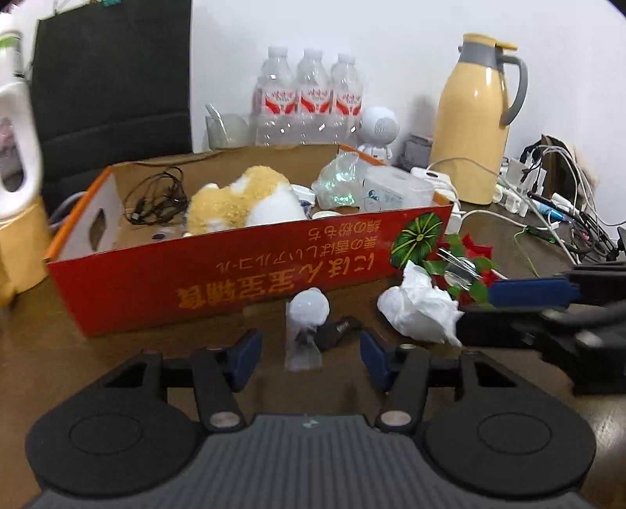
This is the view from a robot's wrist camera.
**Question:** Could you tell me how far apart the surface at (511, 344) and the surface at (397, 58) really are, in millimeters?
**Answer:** Roughly 606 mm.

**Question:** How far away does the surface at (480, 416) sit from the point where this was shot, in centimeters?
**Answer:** 5.4 cm from the camera.

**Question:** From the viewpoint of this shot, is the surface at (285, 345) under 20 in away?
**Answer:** Yes

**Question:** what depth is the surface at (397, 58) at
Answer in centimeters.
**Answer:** 48.1 cm, roughly.

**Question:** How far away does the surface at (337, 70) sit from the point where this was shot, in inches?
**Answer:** The camera is 17.4 in from the surface at (337, 70).

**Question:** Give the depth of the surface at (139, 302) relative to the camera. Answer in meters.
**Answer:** Approximately 0.171 m.

